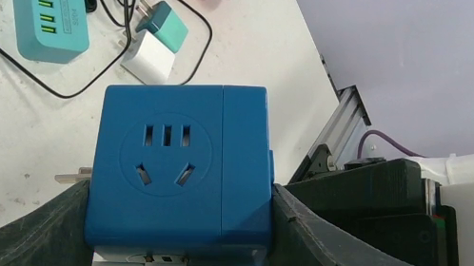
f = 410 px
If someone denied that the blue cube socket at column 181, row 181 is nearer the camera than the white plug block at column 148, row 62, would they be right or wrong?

Wrong.

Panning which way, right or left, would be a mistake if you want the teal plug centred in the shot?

Right.

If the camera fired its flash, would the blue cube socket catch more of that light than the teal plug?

Yes.

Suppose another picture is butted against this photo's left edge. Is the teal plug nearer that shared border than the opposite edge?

Yes.

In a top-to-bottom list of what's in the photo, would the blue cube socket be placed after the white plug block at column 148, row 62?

Yes.

